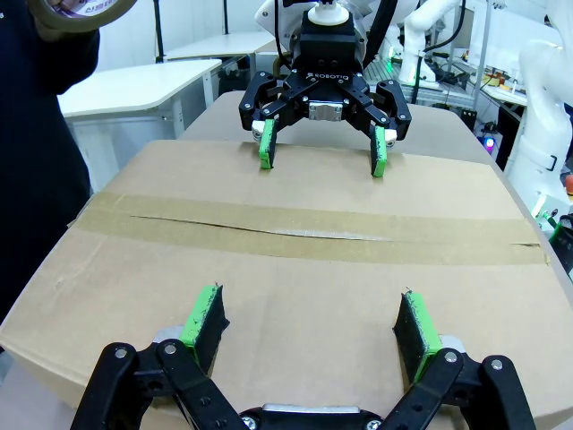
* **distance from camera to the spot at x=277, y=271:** 16.7 centimetres
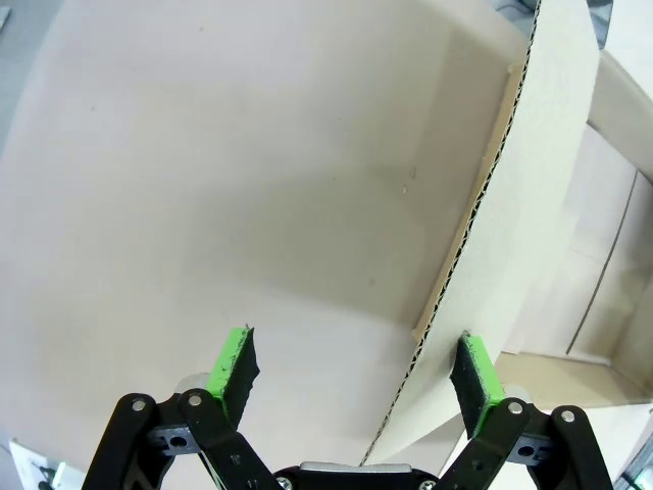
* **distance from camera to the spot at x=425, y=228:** 29.6 centimetres
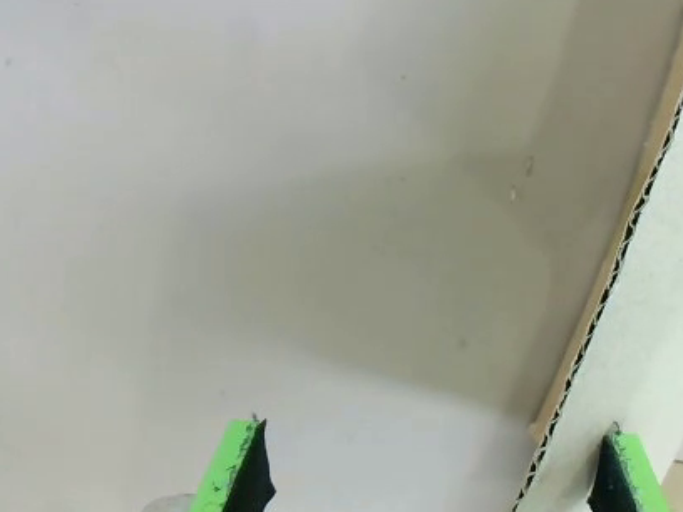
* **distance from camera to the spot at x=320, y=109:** 26.6 centimetres
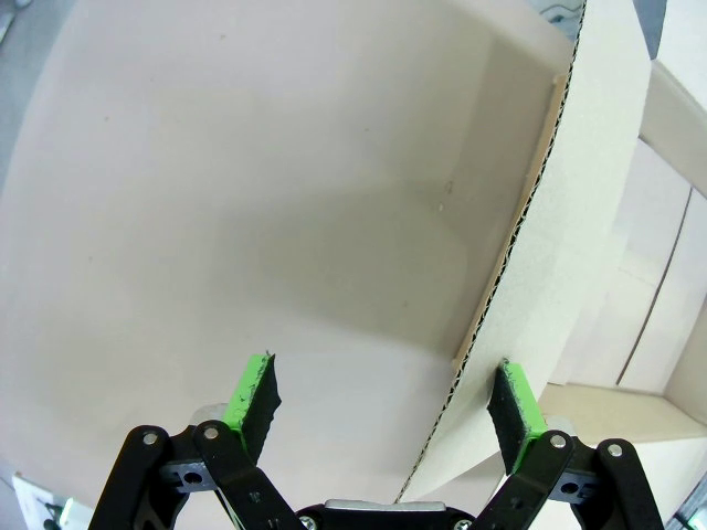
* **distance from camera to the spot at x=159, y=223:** 25.3 centimetres
